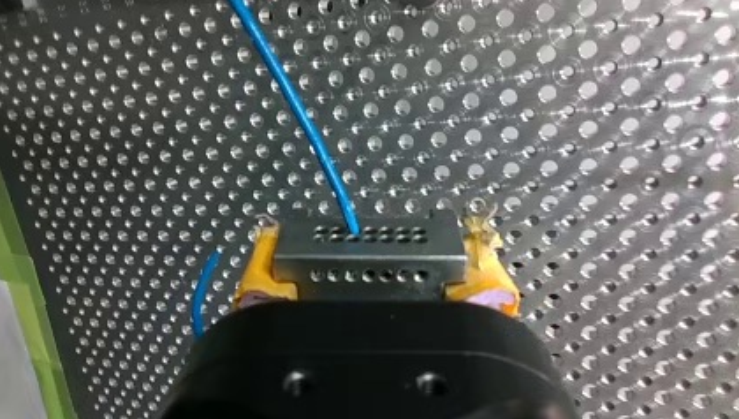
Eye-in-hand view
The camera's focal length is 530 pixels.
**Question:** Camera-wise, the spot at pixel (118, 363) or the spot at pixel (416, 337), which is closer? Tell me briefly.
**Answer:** The spot at pixel (416, 337) is nearer the lens.

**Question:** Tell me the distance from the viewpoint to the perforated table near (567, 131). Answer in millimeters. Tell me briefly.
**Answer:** The camera is 283 mm from the perforated table near (567, 131).

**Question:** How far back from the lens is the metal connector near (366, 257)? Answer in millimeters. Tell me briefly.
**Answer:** It's roughly 126 mm from the lens.

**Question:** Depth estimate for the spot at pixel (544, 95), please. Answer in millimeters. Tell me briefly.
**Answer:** The depth is 281 mm.

